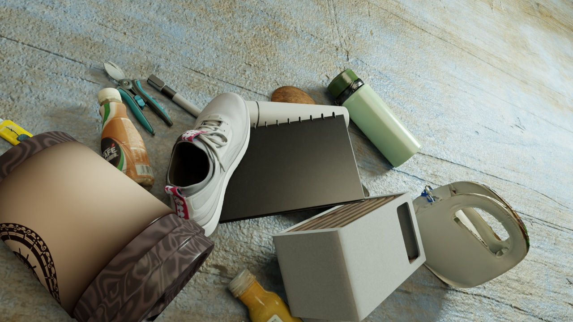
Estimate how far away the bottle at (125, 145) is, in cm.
60.1
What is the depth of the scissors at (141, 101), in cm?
66.7
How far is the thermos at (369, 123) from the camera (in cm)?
87.9
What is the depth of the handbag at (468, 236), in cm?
75.6
